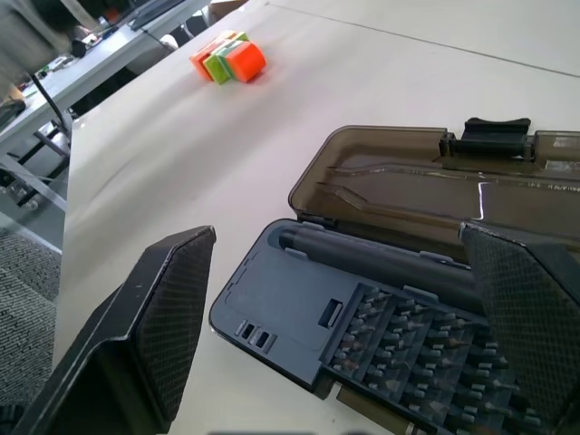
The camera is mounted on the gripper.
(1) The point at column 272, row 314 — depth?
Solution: ~0.191 m.
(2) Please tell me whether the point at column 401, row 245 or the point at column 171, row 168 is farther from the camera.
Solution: The point at column 171, row 168.
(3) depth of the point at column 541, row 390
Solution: ~0.067 m.
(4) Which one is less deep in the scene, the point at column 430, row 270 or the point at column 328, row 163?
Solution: The point at column 430, row 270.
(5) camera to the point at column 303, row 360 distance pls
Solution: ~0.168 m.
